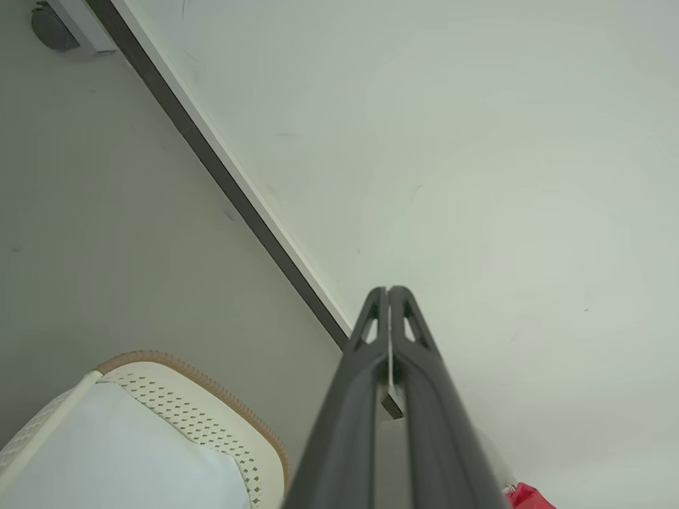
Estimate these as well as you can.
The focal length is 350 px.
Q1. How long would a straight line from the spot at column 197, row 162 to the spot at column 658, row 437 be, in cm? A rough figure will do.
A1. 136 centimeters

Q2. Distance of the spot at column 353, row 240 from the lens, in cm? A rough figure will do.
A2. 76 centimeters

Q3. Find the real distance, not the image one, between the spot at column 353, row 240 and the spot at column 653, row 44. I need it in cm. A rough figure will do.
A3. 60 centimeters

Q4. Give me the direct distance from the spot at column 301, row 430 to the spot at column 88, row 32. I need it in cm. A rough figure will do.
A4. 77 centimeters

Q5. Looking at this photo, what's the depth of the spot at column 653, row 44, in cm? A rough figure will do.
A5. 46 centimeters

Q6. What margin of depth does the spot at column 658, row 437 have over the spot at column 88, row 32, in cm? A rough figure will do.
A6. 27 centimeters

